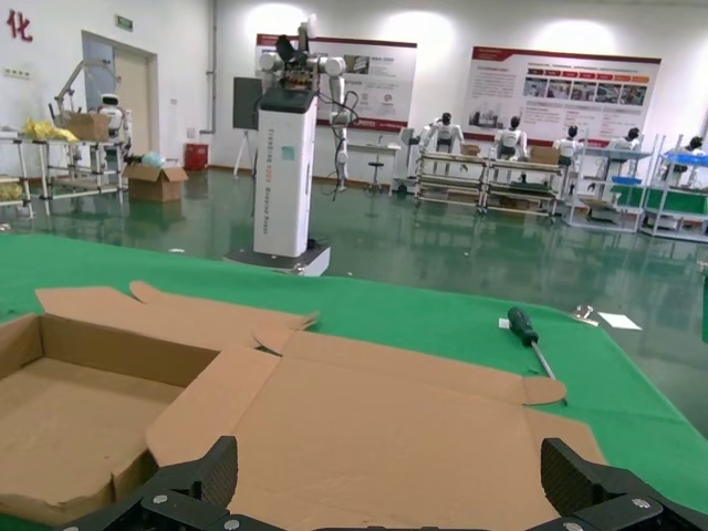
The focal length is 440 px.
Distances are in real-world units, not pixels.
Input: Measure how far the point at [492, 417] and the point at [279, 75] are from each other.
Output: 263.6 centimetres
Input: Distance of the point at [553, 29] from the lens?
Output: 605.6 centimetres
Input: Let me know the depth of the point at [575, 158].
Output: 617.2 centimetres
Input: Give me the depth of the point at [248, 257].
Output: 251.7 centimetres
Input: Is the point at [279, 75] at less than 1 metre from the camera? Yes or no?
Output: no
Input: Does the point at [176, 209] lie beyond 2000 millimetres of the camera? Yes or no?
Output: yes
